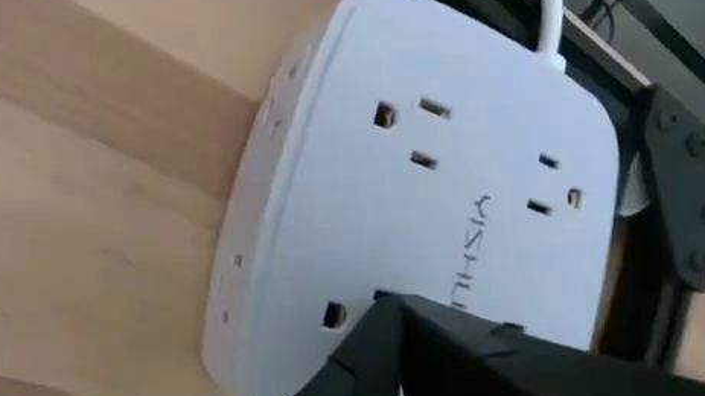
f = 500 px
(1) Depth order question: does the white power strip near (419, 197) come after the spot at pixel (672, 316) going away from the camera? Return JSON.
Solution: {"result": false}
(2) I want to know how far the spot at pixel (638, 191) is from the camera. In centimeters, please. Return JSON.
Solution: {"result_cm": 17.0}
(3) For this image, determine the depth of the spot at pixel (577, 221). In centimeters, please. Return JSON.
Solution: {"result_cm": 12.9}
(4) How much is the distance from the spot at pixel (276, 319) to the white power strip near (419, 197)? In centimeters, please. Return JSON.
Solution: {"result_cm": 4.1}
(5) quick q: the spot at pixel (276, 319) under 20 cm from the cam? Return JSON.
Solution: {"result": true}
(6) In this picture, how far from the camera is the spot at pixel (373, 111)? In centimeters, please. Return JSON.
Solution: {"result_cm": 10.8}
